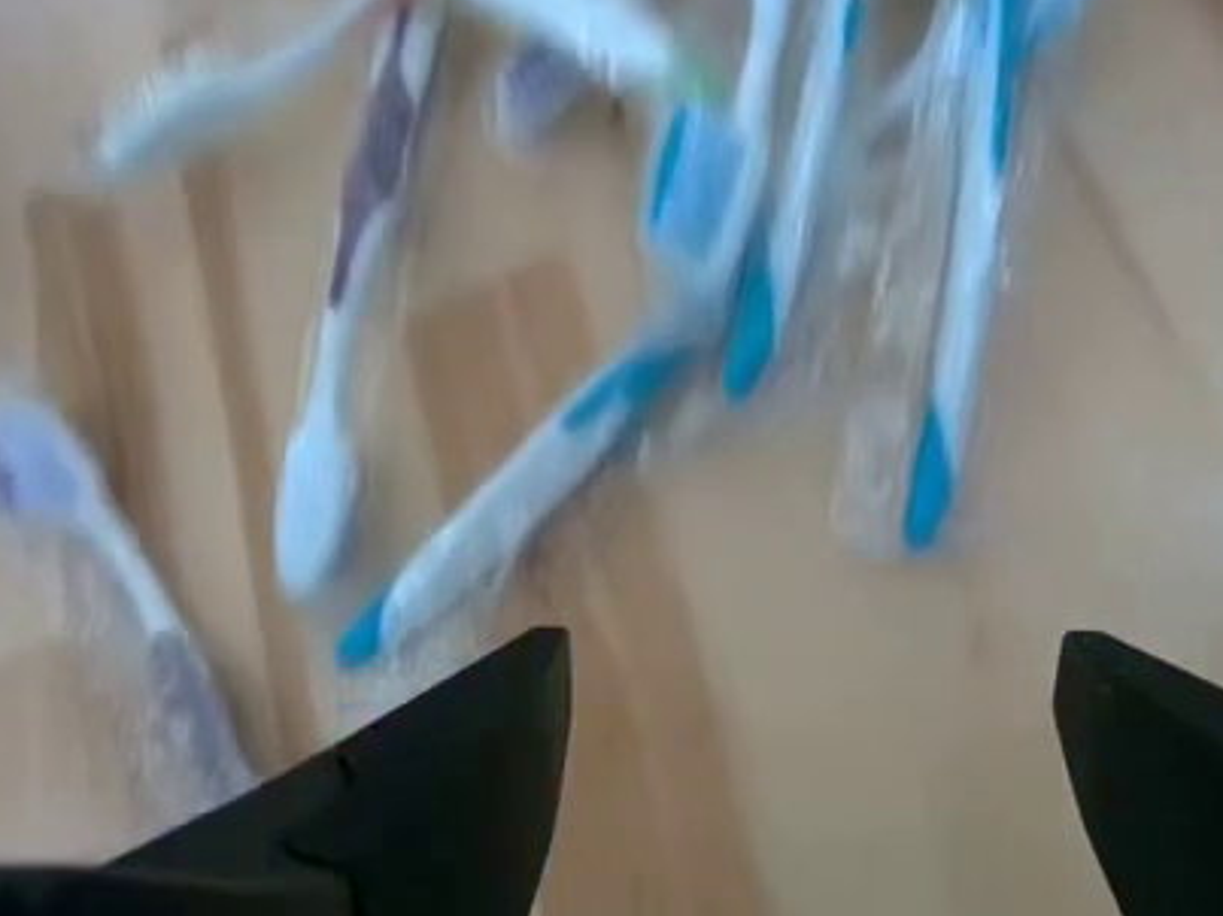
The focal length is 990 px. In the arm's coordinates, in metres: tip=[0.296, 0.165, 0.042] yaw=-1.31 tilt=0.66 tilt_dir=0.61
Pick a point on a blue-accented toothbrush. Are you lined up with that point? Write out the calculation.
Blue-accented toothbrush: at (1021, 16)
Going straight down, the gripper lands at: (876, 698)
Error right in the picture: about 0.031 m
Error up in the picture: about 0.112 m
Picture right, in the arm's axes = (cos(yaw), sin(yaw)) = (cos(-1.31), sin(-1.31)) = (0.258, -0.966)
Picture up, in the arm's axes = (-sin(yaw), cos(yaw)) = (0.966, 0.258)
Move = error right * picture right + error up * picture up = 0.031 * (0.258, -0.966) + 0.112 * (0.966, 0.258) = (0.116, -0.001) m
Goal = tip + move = (0.296, 0.165) + (0.116, -0.001) = (0.412, 0.164) m
Length of the move = sqrt(0.116^2 + (-0.001)^2) = 0.116 m
Lined up (within 0.02 m)? 0.116 >= 0.02, so no
